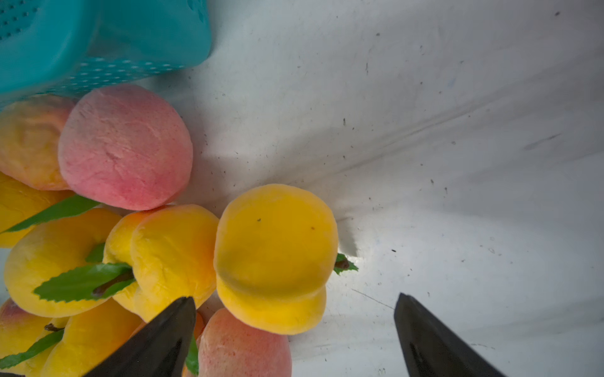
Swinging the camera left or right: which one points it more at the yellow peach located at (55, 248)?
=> left
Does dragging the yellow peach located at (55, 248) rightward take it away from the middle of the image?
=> no
